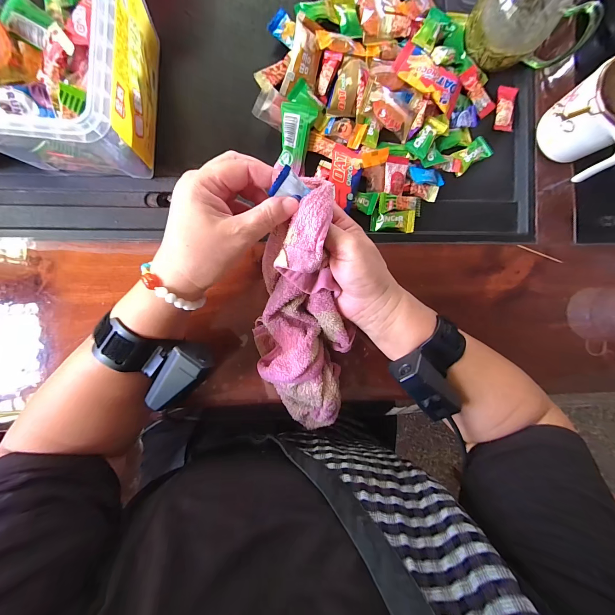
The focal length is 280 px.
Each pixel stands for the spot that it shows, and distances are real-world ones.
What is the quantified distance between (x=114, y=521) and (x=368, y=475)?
0.684ft

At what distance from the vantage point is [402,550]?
197 millimetres

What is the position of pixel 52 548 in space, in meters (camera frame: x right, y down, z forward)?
(-0.158, 0.149, 0.171)

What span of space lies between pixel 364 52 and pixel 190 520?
487 millimetres

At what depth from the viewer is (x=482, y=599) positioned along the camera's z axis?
0.549 feet

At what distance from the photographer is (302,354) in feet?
0.857

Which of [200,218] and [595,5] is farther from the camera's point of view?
[595,5]

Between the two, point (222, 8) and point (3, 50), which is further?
point (222, 8)

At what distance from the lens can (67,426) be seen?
0.226 m

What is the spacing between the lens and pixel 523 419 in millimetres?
264

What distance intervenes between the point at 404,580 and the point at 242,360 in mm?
225

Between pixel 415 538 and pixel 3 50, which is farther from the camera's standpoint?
pixel 3 50

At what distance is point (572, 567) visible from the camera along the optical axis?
0.175 m

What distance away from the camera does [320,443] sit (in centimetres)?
30.4

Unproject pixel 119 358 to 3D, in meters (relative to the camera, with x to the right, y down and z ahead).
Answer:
(-0.150, 0.040, 0.221)

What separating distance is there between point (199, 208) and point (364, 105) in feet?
0.784

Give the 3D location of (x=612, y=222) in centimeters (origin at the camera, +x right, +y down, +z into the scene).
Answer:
(39.3, -11.0, 35.7)

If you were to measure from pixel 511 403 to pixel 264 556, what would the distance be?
0.247 meters

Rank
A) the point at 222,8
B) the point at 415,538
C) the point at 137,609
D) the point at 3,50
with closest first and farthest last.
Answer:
the point at 137,609
the point at 415,538
the point at 3,50
the point at 222,8

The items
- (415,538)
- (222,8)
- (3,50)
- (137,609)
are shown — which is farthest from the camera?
(222,8)

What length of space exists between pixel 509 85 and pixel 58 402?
597 millimetres

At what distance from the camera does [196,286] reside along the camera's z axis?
0.217 m

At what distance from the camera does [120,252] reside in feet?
0.993
